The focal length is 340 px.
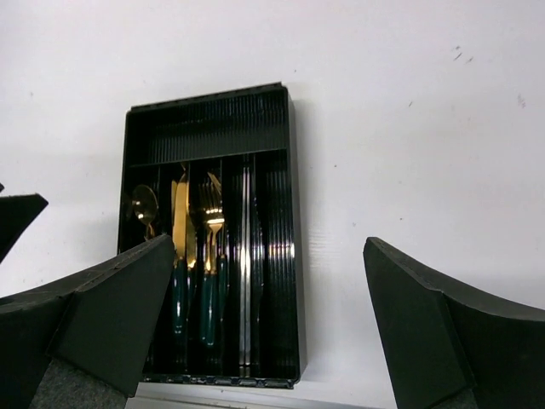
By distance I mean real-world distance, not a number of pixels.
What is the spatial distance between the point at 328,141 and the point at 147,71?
11.90 inches

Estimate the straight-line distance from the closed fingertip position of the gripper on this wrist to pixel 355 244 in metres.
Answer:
0.256

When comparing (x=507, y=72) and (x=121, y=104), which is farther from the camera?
(x=121, y=104)

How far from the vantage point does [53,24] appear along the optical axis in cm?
57.0

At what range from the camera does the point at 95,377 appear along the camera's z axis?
0.089 metres

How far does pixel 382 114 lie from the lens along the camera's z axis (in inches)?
16.07

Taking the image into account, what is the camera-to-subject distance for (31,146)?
530 mm

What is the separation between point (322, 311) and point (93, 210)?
0.352m

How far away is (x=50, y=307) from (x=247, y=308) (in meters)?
0.335

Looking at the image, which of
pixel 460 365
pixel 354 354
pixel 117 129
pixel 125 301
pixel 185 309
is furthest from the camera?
pixel 117 129

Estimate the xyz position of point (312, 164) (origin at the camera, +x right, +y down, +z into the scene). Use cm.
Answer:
(4.1, -4.6, 41.6)

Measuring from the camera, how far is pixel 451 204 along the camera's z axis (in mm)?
370

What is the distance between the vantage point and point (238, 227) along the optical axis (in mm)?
414

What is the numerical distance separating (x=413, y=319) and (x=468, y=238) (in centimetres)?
31.2

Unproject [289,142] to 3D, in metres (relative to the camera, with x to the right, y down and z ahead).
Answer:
(0.010, -0.066, 0.375)

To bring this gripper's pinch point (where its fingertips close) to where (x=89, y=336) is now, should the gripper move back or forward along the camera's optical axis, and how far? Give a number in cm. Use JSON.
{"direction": "back", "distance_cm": 6.3}

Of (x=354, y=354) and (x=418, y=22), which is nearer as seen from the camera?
(x=354, y=354)

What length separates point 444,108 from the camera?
39.2 centimetres

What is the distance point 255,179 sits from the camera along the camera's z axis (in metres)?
0.392

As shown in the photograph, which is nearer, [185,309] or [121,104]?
[185,309]

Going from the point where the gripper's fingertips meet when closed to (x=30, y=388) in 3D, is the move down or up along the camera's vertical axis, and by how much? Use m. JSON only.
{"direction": "down", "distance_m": 0.020}

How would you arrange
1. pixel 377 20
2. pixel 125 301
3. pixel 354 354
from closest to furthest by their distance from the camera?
pixel 125 301 < pixel 354 354 < pixel 377 20

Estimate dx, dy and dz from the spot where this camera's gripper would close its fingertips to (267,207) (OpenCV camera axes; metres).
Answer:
(-0.009, -0.012, 0.261)

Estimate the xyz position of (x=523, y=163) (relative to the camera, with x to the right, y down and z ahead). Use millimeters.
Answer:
(266, -42, 361)

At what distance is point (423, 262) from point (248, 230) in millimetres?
204

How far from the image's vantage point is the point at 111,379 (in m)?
0.097

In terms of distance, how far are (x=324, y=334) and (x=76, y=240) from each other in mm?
369
